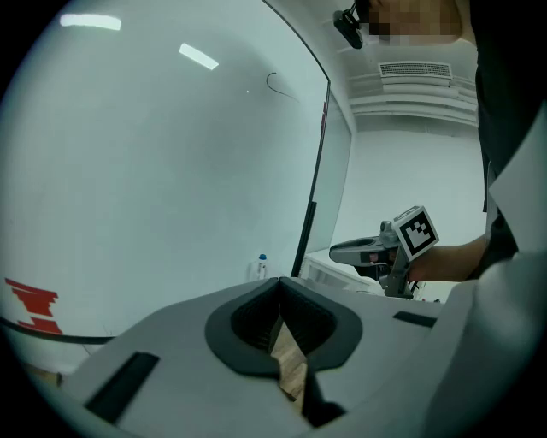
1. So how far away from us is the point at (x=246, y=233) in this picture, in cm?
26.6 cm
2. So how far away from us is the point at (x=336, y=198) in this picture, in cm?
144.8 cm
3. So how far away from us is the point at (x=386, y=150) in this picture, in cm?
134.5 cm
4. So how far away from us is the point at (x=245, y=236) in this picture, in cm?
26.5 cm
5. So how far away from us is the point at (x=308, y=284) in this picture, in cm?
9.2 cm
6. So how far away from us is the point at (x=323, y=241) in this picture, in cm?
144.0 cm
